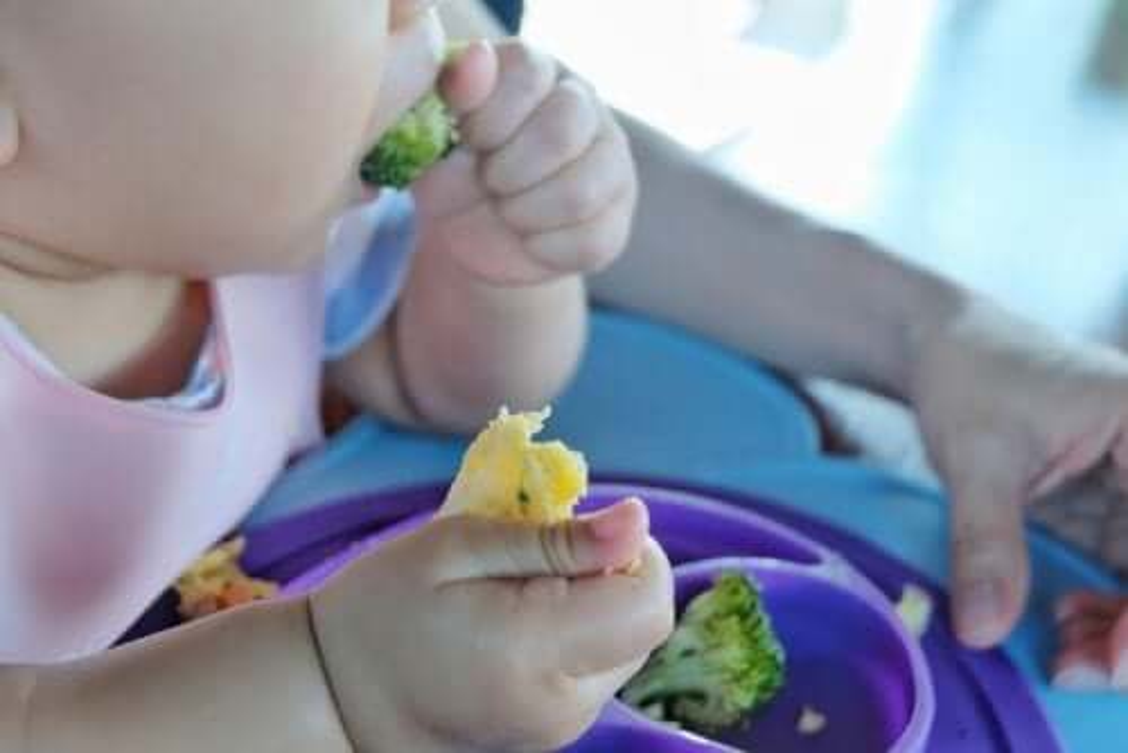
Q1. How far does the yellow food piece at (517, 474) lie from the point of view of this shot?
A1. Around 63.3 centimeters.

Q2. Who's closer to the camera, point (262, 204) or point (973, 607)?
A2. Point (262, 204).

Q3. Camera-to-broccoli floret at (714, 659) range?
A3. Around 74.4 centimeters.

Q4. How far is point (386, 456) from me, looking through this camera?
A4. Around 85.3 centimeters.

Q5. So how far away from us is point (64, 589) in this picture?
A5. Around 74.5 centimeters.

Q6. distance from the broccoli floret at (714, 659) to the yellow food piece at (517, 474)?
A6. Around 13.1 centimeters.

